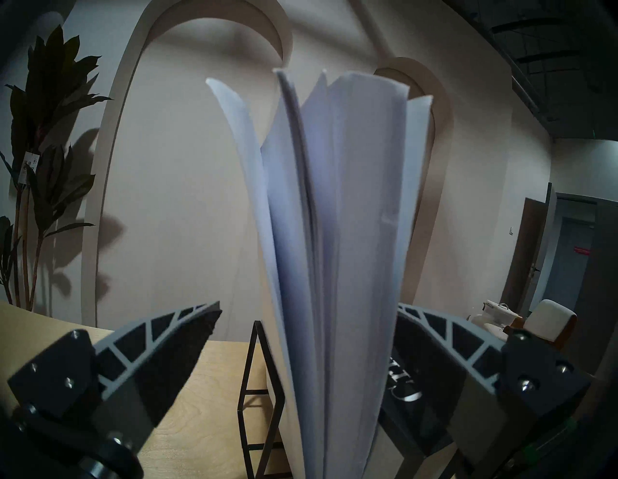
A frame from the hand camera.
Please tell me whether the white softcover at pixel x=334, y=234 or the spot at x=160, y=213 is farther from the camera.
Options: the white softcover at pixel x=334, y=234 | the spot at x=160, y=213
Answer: the spot at x=160, y=213
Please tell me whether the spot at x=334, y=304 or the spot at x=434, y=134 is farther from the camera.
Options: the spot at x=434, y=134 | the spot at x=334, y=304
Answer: the spot at x=434, y=134
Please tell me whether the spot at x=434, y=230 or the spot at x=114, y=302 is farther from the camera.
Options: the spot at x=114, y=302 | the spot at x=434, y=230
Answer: the spot at x=434, y=230
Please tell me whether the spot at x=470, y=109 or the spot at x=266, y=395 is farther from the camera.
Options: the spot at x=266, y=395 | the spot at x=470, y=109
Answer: the spot at x=470, y=109
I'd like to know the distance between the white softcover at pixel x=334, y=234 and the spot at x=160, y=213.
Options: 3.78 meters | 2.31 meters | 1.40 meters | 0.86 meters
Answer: 1.40 meters
